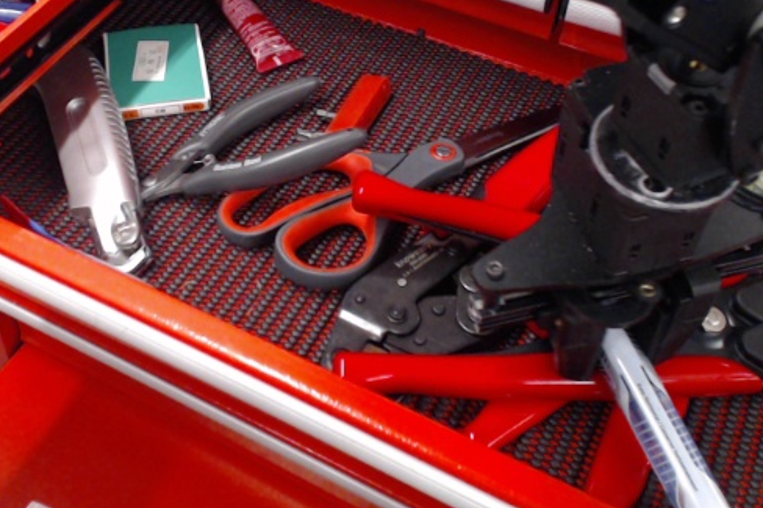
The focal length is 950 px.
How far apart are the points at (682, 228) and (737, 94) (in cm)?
7.3
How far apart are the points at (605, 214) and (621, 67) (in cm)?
4.5
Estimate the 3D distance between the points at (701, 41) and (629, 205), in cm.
7.2
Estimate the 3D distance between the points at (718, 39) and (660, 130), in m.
0.050
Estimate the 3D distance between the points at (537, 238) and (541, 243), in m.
0.002
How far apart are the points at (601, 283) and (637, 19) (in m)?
0.127
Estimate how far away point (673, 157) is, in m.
0.239
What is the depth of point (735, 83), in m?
0.208
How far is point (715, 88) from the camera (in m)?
0.227
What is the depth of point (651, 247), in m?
0.276
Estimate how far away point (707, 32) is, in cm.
19.0
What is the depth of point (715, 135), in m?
0.234
